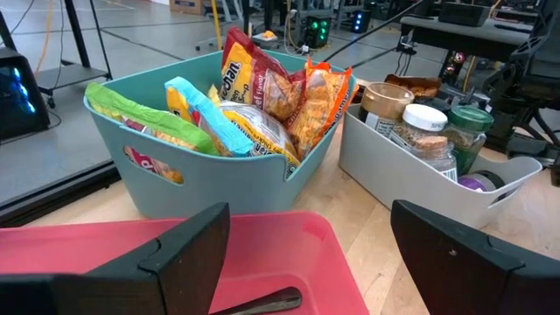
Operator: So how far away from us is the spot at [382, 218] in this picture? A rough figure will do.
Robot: 322mm.
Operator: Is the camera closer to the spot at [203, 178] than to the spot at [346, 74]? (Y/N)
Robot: Y.
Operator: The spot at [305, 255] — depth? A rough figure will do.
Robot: 230mm.
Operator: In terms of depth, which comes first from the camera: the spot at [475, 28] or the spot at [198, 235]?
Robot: The spot at [198, 235].
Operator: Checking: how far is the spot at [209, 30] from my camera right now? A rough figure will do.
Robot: 4660mm.
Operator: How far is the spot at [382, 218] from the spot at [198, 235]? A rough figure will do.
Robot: 284mm.
